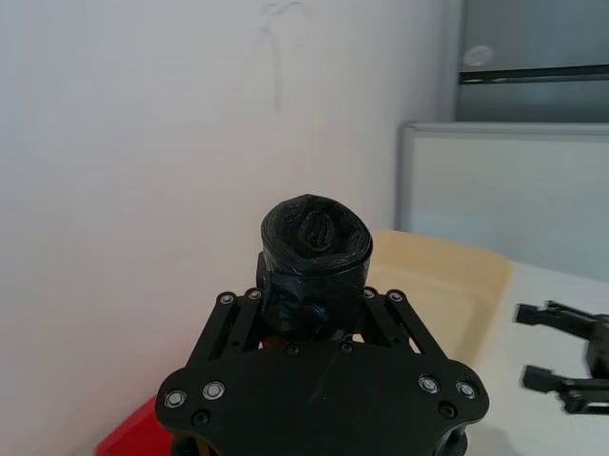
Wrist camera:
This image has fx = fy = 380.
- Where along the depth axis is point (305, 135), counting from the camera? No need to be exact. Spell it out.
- Fifty-seven centimetres
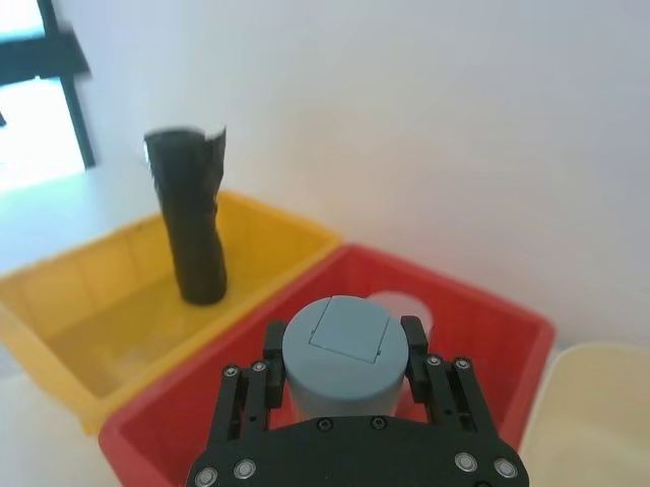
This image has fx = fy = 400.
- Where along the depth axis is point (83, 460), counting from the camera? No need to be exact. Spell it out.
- Twenty-three centimetres
